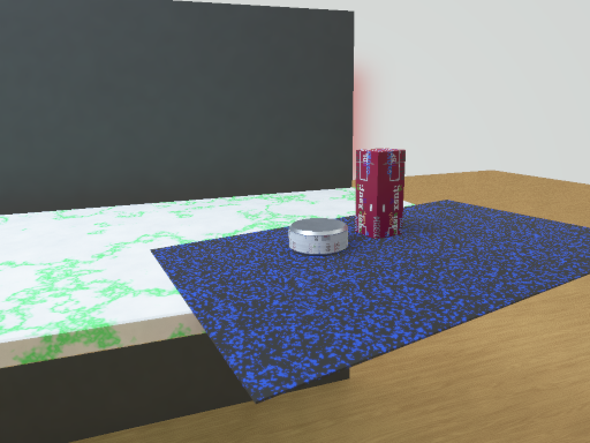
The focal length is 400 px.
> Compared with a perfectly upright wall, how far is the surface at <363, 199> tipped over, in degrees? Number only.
0
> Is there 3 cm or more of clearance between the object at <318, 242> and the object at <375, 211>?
Yes.
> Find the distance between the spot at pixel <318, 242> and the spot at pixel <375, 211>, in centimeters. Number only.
12
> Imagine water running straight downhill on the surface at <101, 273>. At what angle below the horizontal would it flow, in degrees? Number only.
0
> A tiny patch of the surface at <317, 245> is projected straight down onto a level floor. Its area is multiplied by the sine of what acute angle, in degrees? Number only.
0
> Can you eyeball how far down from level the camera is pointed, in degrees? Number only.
14
